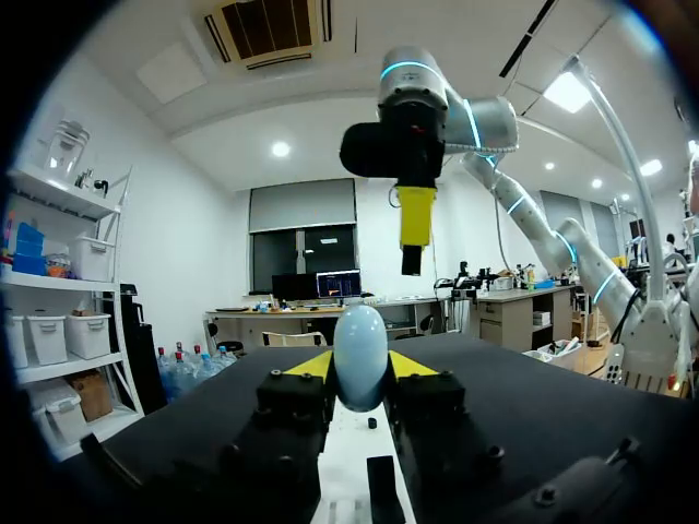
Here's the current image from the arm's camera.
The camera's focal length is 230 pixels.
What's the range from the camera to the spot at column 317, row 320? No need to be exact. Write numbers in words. Two hundred thirty-nine centimetres
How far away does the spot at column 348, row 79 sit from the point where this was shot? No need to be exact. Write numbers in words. One hundred thirty-eight centimetres
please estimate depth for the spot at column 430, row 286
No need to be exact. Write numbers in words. Two hundred ninety-seven centimetres
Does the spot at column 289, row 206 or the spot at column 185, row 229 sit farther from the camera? The spot at column 289, row 206
